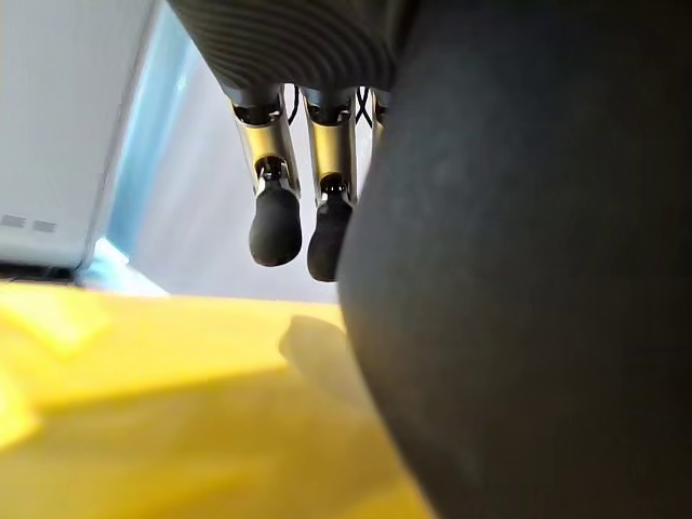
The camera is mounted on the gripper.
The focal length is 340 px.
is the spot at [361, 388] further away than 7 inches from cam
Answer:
no
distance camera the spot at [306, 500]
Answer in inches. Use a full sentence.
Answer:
Looking through the camera, the spot at [306, 500] is about 3.3 inches away.
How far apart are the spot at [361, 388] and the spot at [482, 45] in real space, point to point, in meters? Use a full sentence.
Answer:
The 3D distance between the spot at [361, 388] and the spot at [482, 45] comes to 0.091 meters.
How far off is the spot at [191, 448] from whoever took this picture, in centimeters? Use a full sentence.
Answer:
The spot at [191, 448] has a depth from the camera of 8.9 centimeters.
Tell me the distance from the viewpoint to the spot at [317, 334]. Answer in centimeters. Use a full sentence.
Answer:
The range from the camera to the spot at [317, 334] is 13.1 centimeters.
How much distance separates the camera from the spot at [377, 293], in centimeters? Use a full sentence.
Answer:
Looking through the camera, the spot at [377, 293] is about 7.6 centimeters away.
